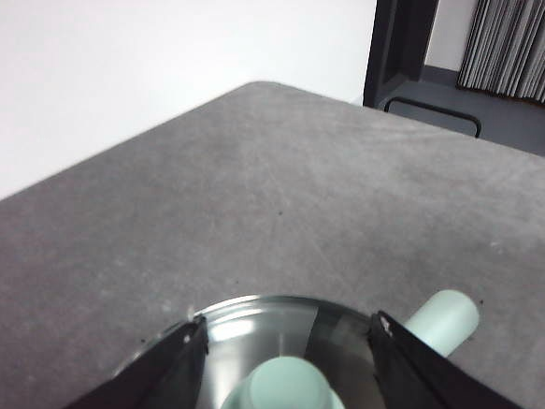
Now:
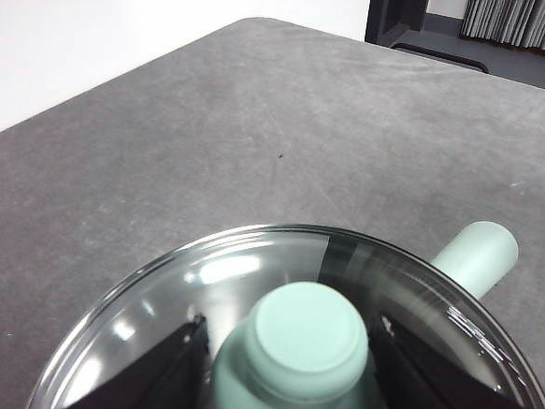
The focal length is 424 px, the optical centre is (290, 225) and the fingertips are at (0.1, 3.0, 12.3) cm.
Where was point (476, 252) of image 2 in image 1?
[443, 317]
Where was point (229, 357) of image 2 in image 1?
out of view
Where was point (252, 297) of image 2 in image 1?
[251, 356]
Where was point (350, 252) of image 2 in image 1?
[335, 320]
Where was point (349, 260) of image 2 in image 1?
[334, 327]
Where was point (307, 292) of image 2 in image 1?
[291, 366]
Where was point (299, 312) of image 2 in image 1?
[283, 383]
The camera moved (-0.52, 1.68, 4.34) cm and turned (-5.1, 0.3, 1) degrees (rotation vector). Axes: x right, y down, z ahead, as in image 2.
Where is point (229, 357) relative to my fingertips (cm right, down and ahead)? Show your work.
In image 1: out of view, so can't triangulate
Depth by eye ≈ 11.5 cm
Right of the camera = (x - centre x) * depth / focal length = (229 - 290) * 11.5 / 424 = -1.7 cm
Down from the camera = (y - centre y) * depth / focal length = (357 - 225) * 11.5 / 424 = 3.6 cm
Offset = (right, down, depth) - fingertips = (-1.7, 3.6, 11.5) - (0.1, 3.0, 12.3) = (-1.8, 0.6, -0.8) cm
Would the fingertips close on that exact spot? yes
